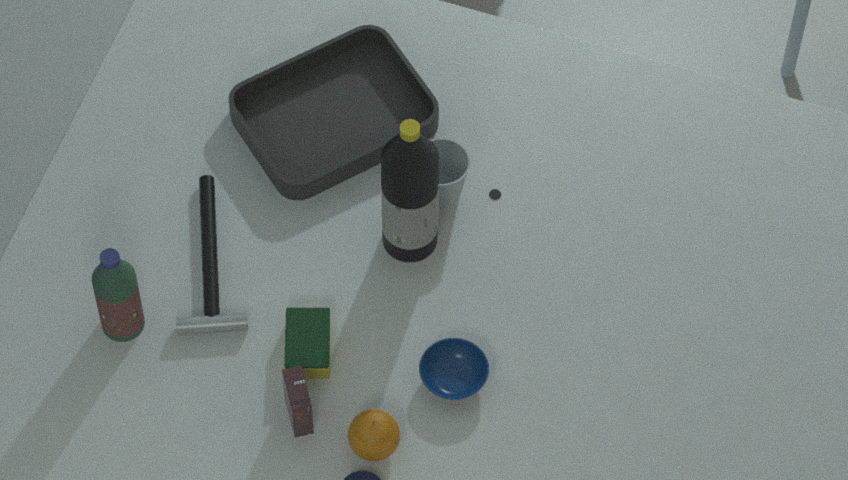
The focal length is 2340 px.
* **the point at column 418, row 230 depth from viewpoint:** 3.6 metres
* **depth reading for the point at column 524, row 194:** 3.8 metres
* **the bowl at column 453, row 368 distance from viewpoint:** 3.6 metres
